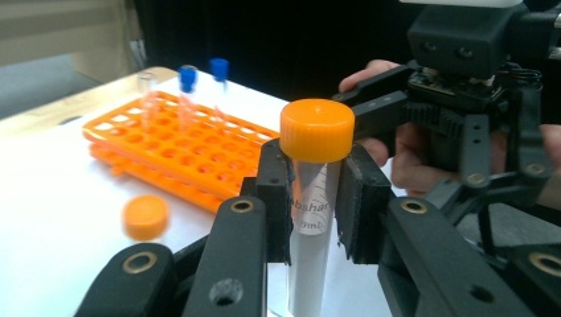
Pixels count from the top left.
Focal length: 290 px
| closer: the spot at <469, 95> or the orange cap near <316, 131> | The orange cap near <316, 131>. |
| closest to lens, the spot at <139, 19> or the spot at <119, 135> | The spot at <119, 135>. |
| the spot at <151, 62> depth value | 1359 millimetres. |
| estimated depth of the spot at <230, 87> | 547 millimetres. |
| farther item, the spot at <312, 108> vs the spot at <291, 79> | The spot at <291, 79>. |
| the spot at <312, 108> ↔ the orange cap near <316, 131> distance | 13 millimetres. |
